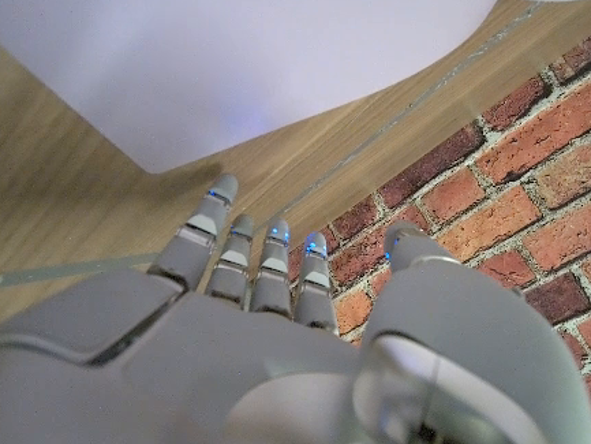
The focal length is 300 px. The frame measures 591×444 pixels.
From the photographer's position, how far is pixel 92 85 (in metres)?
0.104

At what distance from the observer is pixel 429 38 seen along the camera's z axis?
179mm

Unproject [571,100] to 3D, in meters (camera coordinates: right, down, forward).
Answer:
(0.396, -0.161, 0.423)

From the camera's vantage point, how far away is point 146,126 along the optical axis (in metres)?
0.130

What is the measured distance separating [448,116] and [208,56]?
0.352 meters

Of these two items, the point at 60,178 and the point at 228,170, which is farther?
the point at 228,170

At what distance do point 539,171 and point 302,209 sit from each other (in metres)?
0.365

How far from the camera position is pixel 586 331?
1.346ft

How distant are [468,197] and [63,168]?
0.512 metres

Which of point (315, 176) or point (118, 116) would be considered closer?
point (118, 116)

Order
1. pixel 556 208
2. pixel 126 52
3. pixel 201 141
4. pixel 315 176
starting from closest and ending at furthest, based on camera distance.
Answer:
pixel 126 52
pixel 201 141
pixel 315 176
pixel 556 208

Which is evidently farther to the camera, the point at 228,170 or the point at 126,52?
the point at 228,170

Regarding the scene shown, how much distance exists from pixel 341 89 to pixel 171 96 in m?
0.099

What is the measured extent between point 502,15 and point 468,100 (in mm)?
156

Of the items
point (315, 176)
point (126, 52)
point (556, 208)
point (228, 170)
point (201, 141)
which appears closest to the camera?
point (126, 52)

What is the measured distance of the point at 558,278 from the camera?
0.425 m

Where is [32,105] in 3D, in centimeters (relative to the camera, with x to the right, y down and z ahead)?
(-8.0, -3.2, 10.0)

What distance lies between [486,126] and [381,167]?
200 millimetres

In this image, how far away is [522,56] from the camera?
32.5 cm

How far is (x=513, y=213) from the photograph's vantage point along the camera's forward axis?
450mm

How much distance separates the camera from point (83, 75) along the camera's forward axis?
10.0 cm

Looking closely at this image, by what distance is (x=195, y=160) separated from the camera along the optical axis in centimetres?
17.0

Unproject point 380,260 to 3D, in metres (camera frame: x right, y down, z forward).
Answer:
(0.154, 0.065, 0.537)
